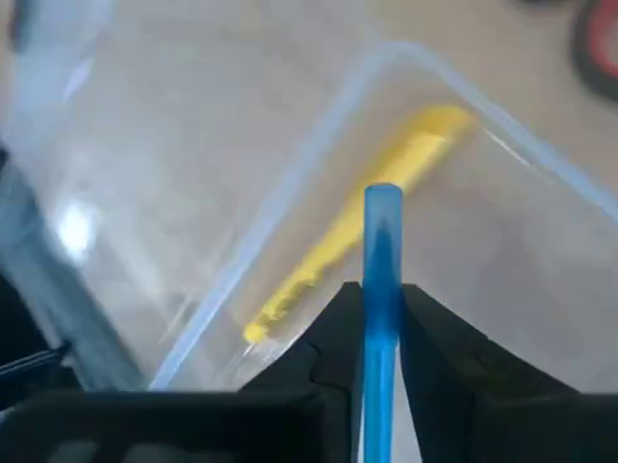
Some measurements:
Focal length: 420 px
Can you tell how much farther the camera is from point [79, 282] than from point [247, 359] in inches? Roughly is fine. Format: JSON
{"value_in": 3}
Checking: how far is point [174, 358] from my camera right now in inches? Roughly is fine. Format: JSON
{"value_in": 10}
In three-dimensional space, how far apart are point [345, 157] and point [174, 358] in inches? Roughly is fine. Format: JSON
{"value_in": 6}
please estimate depth for point [598, 359]
In inches, please. Roughly is fine. Format: JSON
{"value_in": 5}
Which one is closer up, point [425, 404] or point [50, 73]? Format: JSON
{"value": "point [425, 404]"}
Say the depth of point [345, 157]. In inches, please. Roughly is fine. Format: JSON
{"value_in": 6}
distance point [50, 73] and point [598, 359]
In inches, please. Roughly is fine. Format: JSON
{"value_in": 13}
